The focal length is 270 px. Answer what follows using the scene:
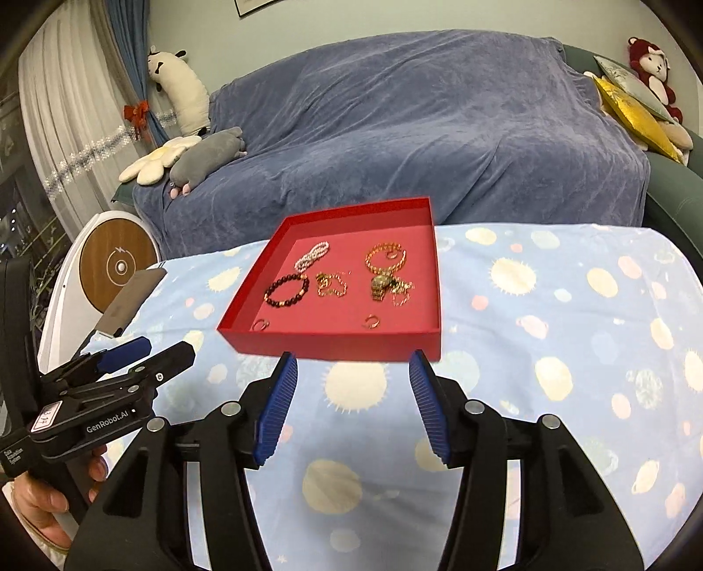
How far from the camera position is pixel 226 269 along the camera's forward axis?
1.472 feet

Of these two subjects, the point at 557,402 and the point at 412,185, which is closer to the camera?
the point at 557,402

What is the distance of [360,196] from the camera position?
79.8 centimetres

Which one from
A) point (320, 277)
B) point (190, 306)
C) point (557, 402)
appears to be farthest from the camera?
point (190, 306)

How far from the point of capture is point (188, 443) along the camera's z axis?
62 millimetres

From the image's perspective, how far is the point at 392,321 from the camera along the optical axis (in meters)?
0.289

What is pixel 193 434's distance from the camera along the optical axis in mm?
65

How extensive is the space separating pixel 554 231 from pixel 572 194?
50.4 cm

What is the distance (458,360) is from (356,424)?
112 mm

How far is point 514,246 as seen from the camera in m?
0.328

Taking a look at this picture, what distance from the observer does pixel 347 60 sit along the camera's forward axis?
0.936 m

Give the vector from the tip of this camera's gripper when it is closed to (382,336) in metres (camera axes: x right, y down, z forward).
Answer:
(0.025, 0.006, 0.093)

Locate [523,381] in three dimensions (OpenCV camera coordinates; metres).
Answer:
(0.155, 0.087, 0.198)

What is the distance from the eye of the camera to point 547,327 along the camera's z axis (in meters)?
0.228

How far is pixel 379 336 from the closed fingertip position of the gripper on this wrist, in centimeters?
9.7

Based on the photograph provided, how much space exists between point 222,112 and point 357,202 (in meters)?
1.182

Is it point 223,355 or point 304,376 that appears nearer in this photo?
point 304,376

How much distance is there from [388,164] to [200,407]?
0.750m

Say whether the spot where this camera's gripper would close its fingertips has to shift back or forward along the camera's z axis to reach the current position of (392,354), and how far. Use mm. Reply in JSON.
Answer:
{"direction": "forward", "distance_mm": 111}

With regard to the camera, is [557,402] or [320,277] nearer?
[557,402]

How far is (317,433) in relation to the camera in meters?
0.216

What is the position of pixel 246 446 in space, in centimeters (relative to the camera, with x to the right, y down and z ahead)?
(-3.0, 4.6, 6.2)

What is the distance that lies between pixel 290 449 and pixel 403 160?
2.481 feet

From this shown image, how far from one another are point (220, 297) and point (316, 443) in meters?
0.285

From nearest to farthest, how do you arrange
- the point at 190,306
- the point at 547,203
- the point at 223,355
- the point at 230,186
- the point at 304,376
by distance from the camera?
the point at 304,376 < the point at 223,355 < the point at 190,306 < the point at 547,203 < the point at 230,186

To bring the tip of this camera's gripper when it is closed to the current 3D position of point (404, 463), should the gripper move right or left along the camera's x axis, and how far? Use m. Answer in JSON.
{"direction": "right", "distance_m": 0.042}

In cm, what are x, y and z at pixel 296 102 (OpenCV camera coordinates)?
(-26.3, -87.8, 106.3)
